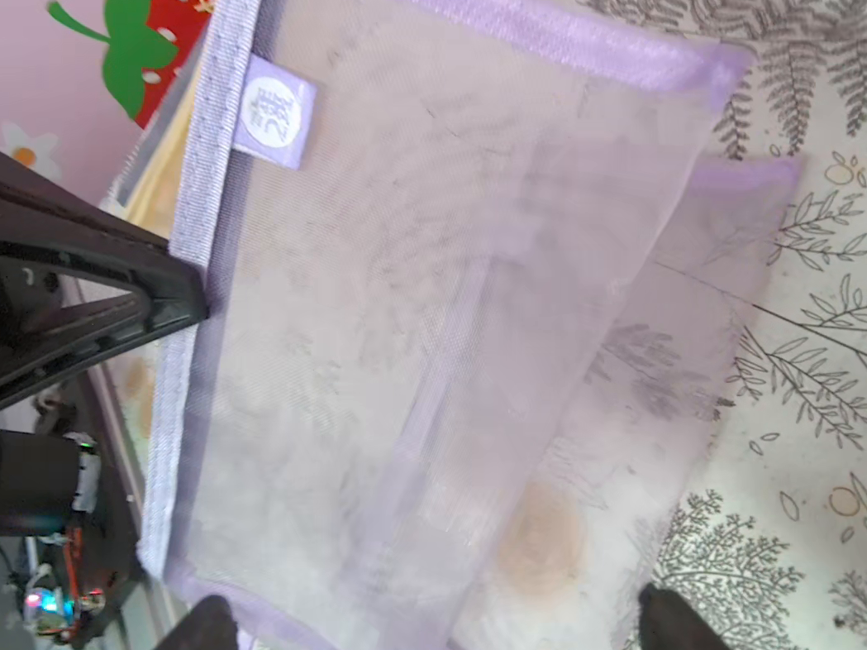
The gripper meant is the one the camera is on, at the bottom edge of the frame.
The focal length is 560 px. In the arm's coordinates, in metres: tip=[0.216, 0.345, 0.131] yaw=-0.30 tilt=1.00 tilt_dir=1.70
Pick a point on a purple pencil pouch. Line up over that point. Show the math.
Purple pencil pouch: pixel (431, 193)
Where the gripper would land: (634, 603)
Offset right in the image ≈ -0.004 m
Offset up in the image ≈ 0.085 m
Image right, in the arm's axes = (cos(yaw), sin(yaw)) = (cos(-0.30), sin(-0.30)) = (0.955, -0.296)
Image up, in the arm's axes = (-sin(yaw), cos(yaw)) = (0.296, 0.955)
Move = offset right × image right + offset up × image up = -0.004 × (0.955, -0.296) + 0.085 × (0.296, 0.955) = (0.021, 0.082) m
Goal = tip + move = (0.216, 0.345) + (0.021, 0.082) = (0.237, 0.427) m
Length of the move = √(0.021² + 0.082²) = 0.085 m
Lined up already (within 0.02 m)? 0.085 ≥ 0.02, so no
